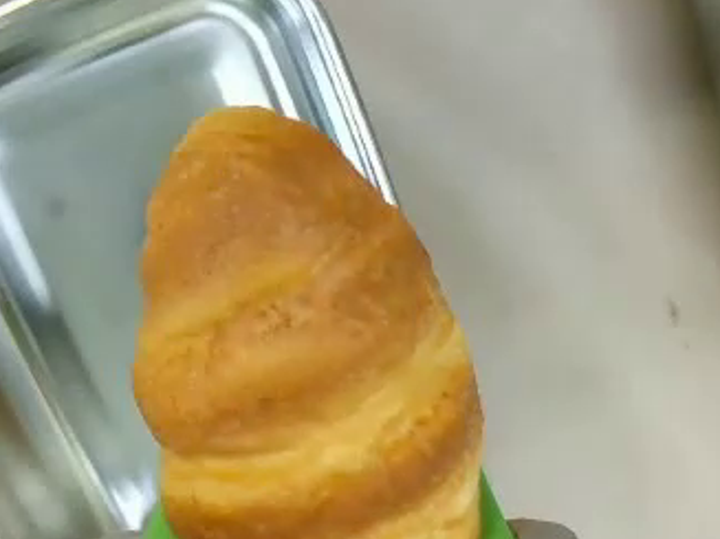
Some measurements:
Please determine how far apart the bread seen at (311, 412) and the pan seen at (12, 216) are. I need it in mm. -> 156 mm
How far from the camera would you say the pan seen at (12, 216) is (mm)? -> 220 mm
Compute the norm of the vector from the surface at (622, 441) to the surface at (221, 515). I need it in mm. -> 204 mm
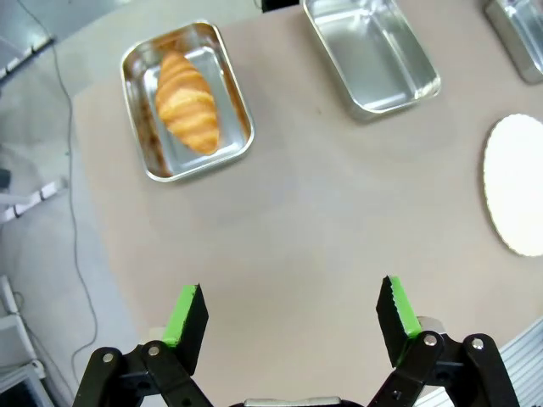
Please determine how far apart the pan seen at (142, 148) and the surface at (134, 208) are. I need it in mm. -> 88 mm
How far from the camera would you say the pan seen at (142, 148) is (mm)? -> 316 mm
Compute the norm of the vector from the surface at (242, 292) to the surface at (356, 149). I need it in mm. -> 224 mm
